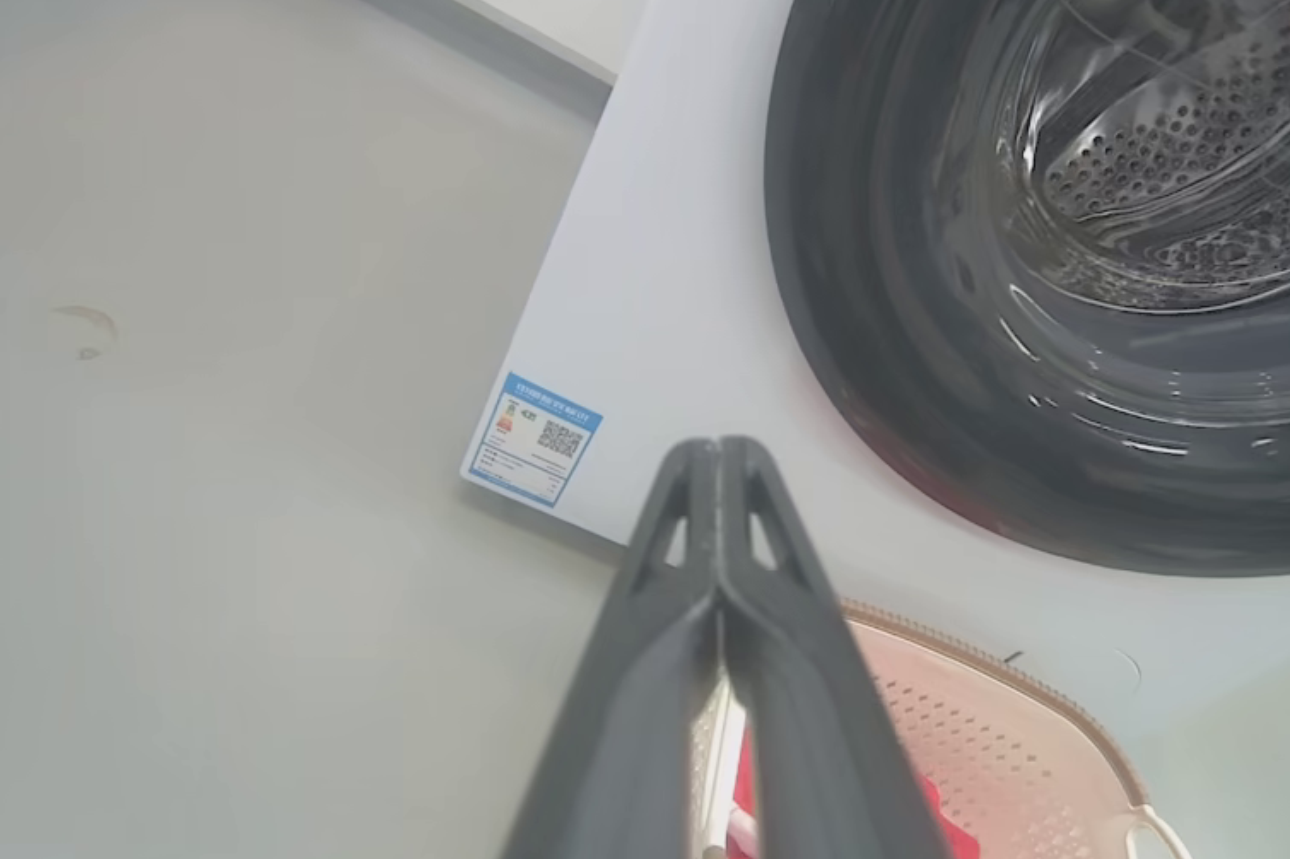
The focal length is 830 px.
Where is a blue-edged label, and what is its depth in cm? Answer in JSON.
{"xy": [537, 436], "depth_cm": 57.8}
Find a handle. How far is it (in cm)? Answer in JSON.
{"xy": [1152, 823], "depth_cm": 51.3}
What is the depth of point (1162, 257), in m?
0.434
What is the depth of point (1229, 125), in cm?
39.3
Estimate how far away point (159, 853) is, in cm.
41.0
